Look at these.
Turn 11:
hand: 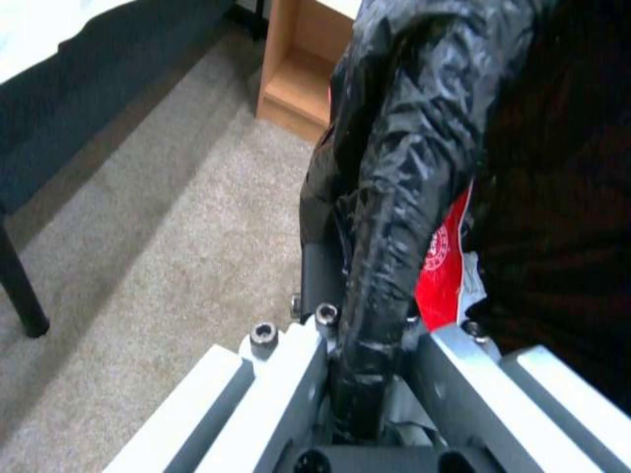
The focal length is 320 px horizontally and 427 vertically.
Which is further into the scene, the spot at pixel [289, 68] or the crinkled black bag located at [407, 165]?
the spot at pixel [289, 68]
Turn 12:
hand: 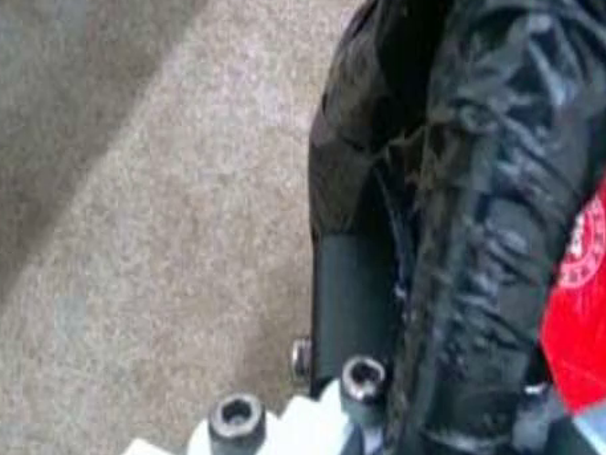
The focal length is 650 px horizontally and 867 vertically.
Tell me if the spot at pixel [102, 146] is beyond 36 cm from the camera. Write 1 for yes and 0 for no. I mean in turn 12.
1
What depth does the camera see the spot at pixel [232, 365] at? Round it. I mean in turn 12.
54 cm
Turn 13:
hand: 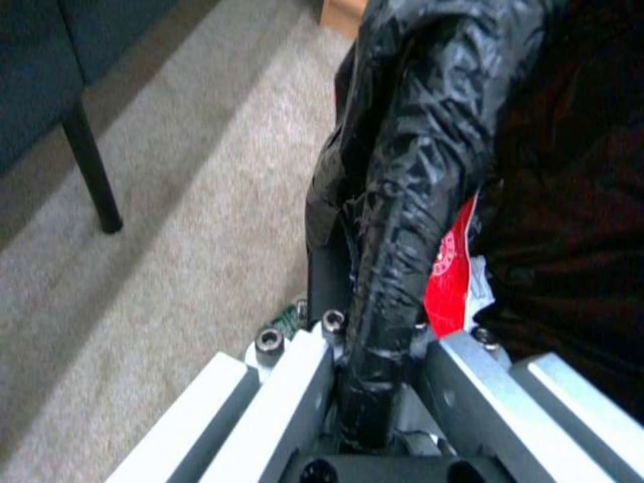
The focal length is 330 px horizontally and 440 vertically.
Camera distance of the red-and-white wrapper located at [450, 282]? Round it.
28 cm
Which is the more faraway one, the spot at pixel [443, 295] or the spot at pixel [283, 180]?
the spot at pixel [283, 180]
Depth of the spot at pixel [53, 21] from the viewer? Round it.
26 cm
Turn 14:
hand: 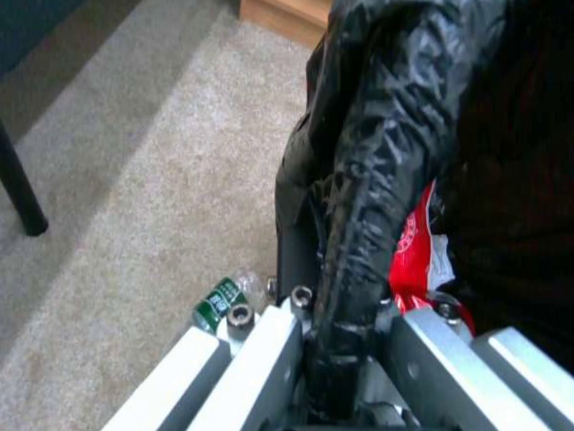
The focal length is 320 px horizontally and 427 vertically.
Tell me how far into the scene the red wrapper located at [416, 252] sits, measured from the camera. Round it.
29 cm
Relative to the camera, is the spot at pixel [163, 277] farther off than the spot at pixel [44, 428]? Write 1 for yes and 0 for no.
1
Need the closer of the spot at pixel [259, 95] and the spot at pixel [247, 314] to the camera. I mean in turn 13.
the spot at pixel [247, 314]
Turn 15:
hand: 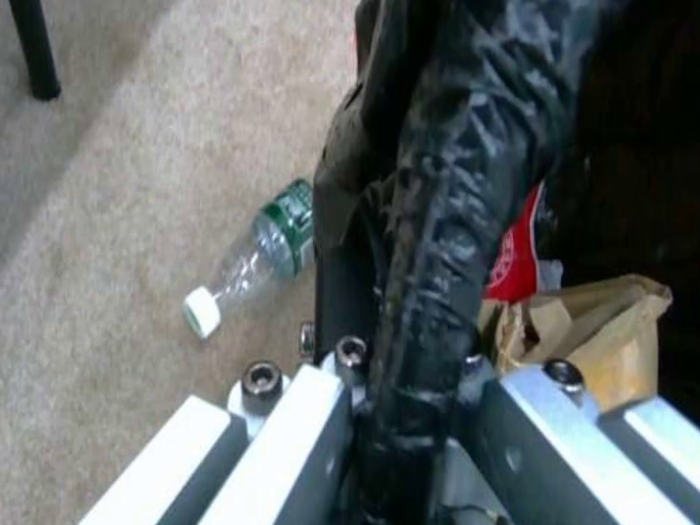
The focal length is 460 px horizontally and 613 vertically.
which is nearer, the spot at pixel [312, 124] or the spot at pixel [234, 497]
the spot at pixel [234, 497]
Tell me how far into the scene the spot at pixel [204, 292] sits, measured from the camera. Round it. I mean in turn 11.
58 cm
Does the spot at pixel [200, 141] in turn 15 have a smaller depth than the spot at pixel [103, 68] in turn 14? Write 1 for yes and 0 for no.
1
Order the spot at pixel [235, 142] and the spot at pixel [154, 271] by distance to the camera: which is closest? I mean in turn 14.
the spot at pixel [154, 271]
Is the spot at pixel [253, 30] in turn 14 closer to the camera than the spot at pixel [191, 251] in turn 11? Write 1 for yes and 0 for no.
0
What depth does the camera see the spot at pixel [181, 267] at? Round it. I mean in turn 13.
47 cm
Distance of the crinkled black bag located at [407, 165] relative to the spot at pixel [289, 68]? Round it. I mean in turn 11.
99 cm
